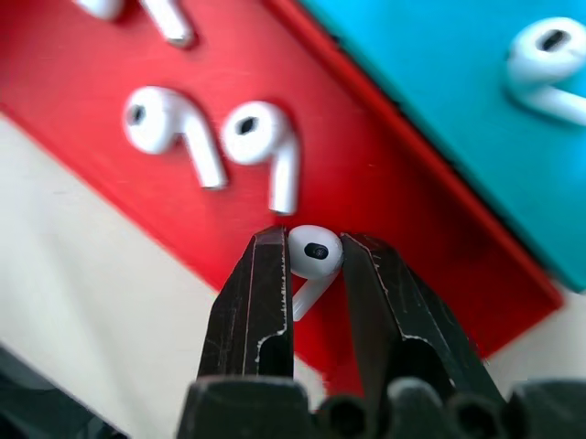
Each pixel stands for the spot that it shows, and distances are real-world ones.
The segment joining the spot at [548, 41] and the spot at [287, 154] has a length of 0.063 m.
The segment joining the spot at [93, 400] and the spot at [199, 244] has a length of 0.082 m.
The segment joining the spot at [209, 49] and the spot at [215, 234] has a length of 0.051 m.
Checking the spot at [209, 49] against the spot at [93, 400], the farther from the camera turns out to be the spot at [93, 400].
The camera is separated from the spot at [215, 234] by 0.108 m.
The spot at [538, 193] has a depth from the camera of 0.086 m.
